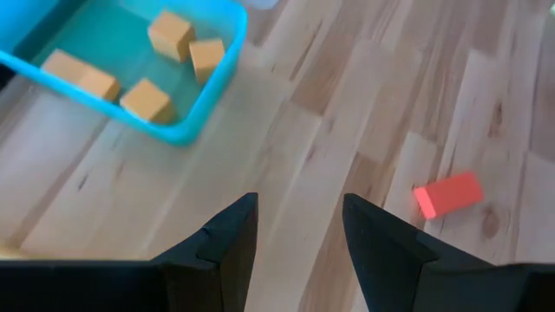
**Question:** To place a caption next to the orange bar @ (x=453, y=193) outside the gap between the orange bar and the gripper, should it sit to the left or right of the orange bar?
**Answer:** right

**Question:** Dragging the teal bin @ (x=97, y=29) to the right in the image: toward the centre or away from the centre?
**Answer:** toward the centre

